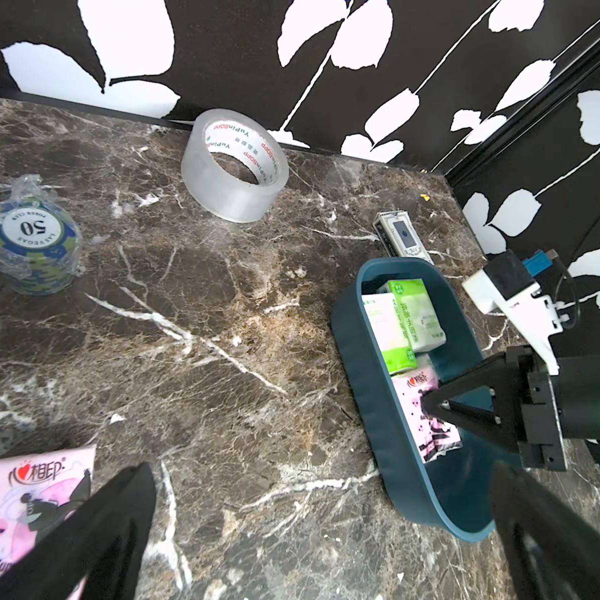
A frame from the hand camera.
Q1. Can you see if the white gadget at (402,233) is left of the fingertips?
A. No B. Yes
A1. A.

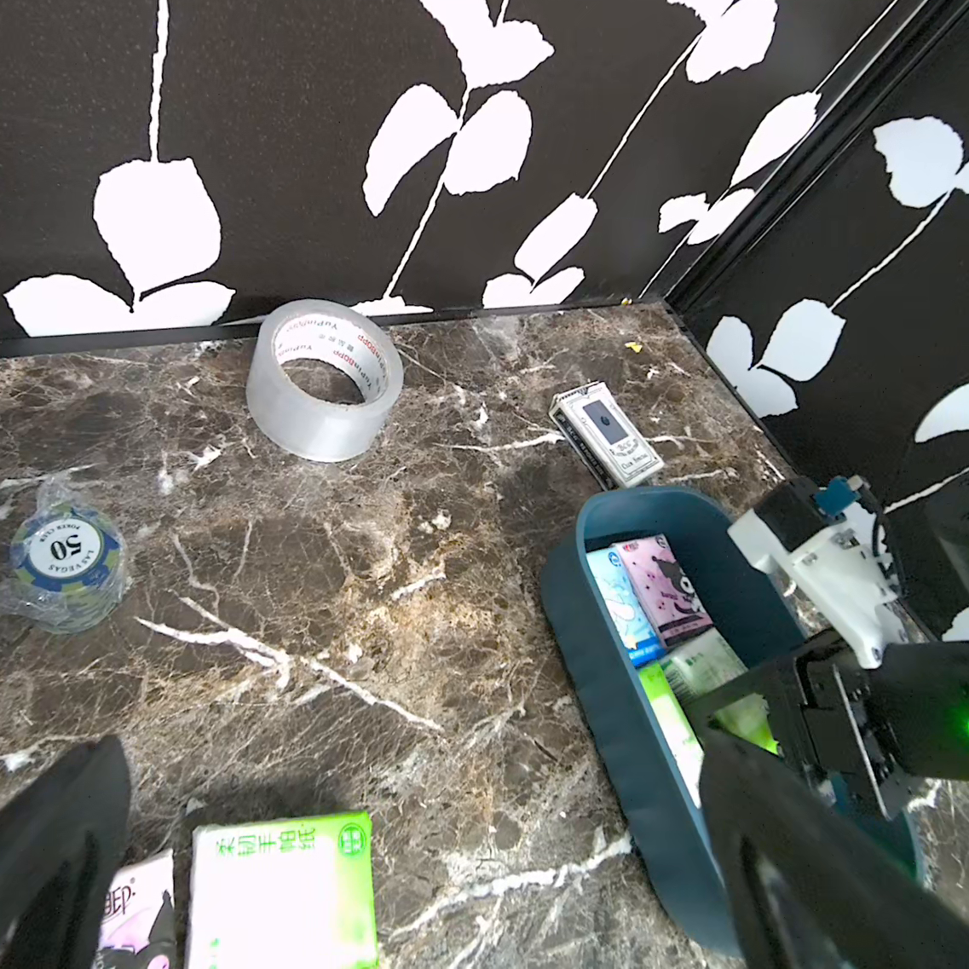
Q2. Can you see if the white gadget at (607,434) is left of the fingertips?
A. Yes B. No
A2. B.

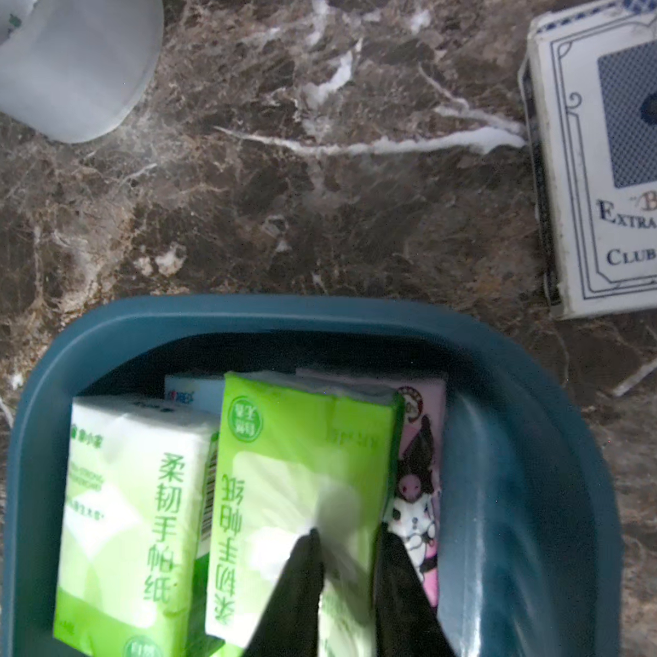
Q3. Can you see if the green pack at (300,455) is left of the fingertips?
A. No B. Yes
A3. B.

